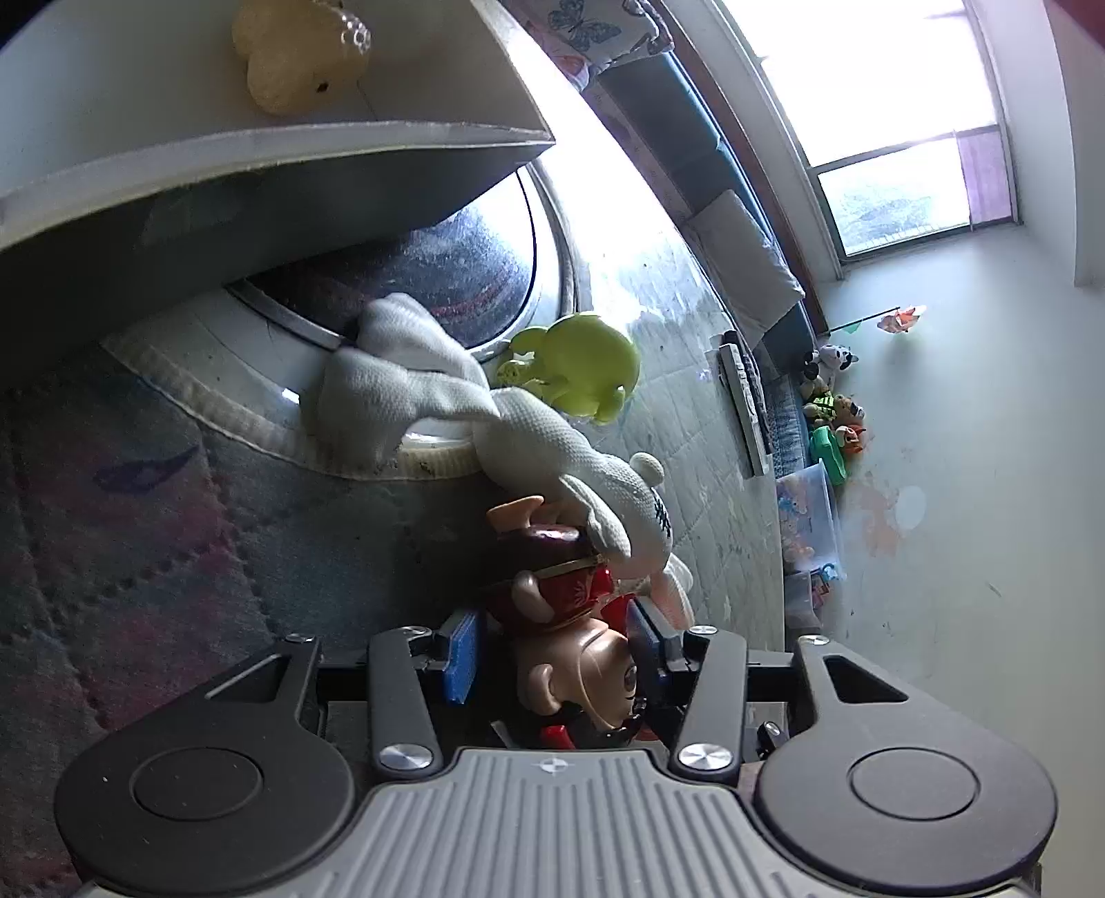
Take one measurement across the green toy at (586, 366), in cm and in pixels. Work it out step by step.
Actual size ≈ 5.8 cm
Endpoints: (514, 336), (635, 387)
Size in the image = √((635 − 514)² + (387 − 336)²) = 131 px
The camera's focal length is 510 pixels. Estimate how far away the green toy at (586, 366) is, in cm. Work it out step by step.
Distance = focal length × actual size / size in the image = 510 × 5.8 / 131 = 22.6 cm
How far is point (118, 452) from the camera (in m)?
0.089
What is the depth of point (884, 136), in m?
1.840
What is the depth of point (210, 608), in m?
0.103
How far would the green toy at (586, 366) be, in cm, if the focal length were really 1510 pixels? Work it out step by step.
Distance = focal length × actual size / size in the image = 1510 × 5.8 / 131 = 66.9 cm
